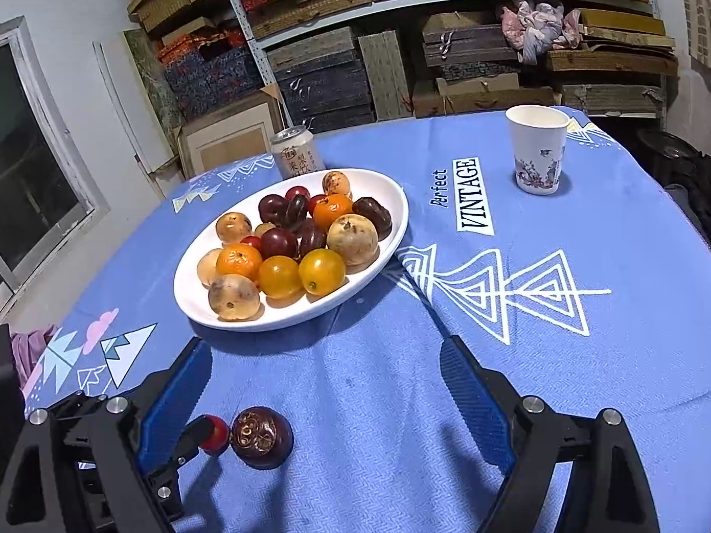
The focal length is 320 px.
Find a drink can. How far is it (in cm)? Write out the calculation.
Location: (298, 153)
Edge pixels: (274, 160), (314, 145)
Span in pixels = sqrt((314 - 274)^2 + (160 - 145)^2) = 43 px
True span: about 5.9 cm
Depth = focal length * true span / span in pixels = 320 * 5.9 / 43 = 43.9 cm
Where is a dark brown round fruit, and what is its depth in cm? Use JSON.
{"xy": [261, 438], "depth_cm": 16.5}
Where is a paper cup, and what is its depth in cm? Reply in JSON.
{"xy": [536, 147], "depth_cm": 24.8}
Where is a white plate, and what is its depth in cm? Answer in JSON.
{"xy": [284, 322], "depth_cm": 22.6}
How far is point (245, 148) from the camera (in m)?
1.38
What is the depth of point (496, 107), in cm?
104.2
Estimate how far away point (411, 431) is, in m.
0.16
